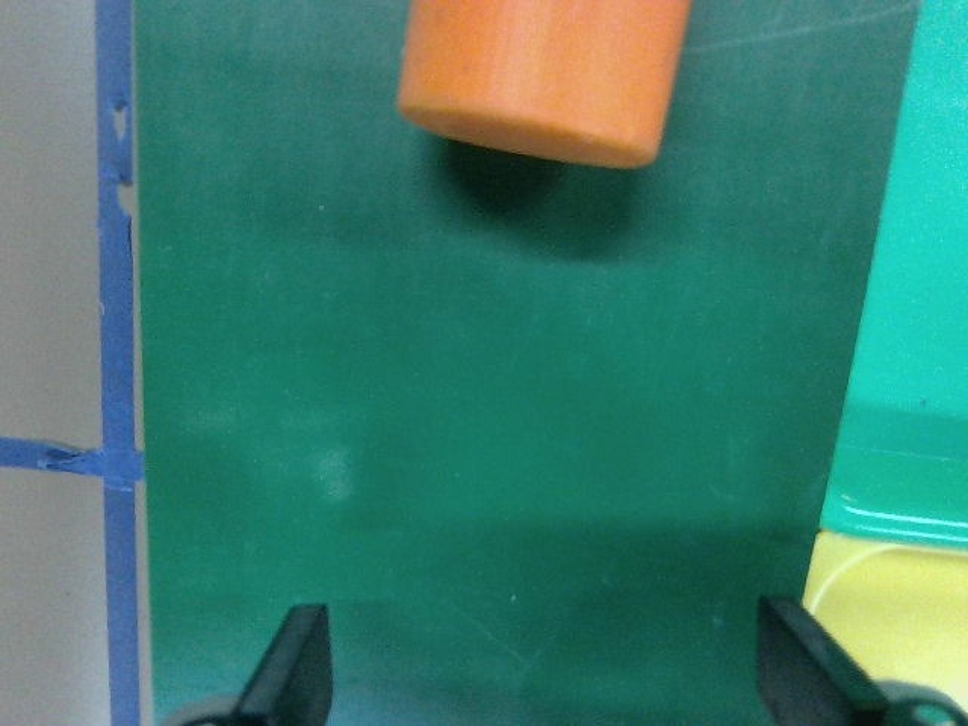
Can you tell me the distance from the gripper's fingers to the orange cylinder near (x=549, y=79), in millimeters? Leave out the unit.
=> 115
